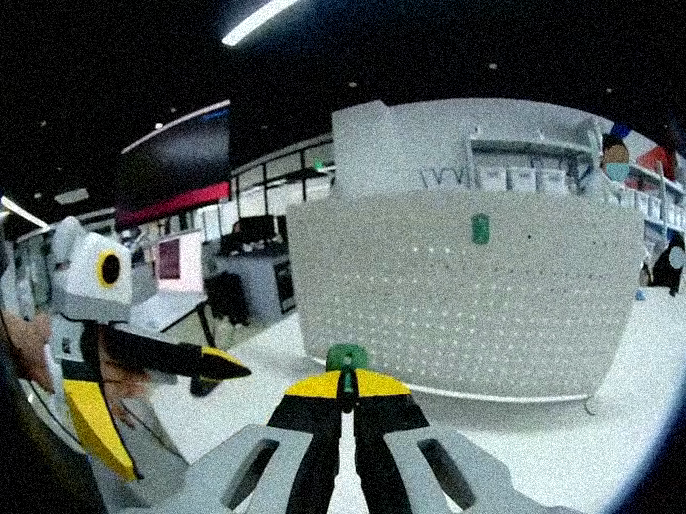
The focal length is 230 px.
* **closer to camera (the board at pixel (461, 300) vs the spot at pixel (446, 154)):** the board at pixel (461, 300)
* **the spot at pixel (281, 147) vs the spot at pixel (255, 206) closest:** the spot at pixel (281, 147)
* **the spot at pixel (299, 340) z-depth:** 63 cm
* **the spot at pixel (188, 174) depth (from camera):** 55 cm
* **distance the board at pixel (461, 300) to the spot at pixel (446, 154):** 263 cm
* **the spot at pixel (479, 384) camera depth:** 33 cm
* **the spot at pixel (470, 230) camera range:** 29 cm
